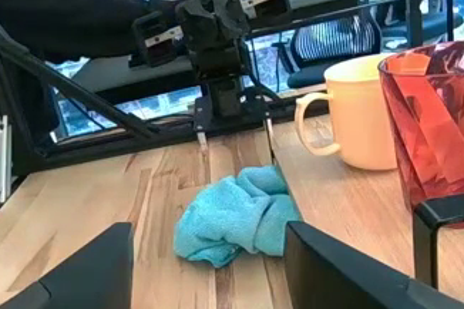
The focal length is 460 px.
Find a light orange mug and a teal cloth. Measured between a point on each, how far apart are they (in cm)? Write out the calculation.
Light orange mug: at (359, 117), depth ≈ 41.5 cm
Teal cloth: at (239, 212), depth ≈ 42.4 cm
Gap across the image ≈ 13.8 cm
Depth gap = 42.4 − 41.5 = 0.9 cm
Total distance = √(gap across the image² + depth gap²) = √(13.8² + 0.9²) = 13.8 cm
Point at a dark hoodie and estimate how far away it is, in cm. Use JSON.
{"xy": [66, 19], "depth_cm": 79.4}
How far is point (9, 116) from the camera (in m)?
0.770
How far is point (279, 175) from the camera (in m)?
0.478
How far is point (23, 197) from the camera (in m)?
0.705
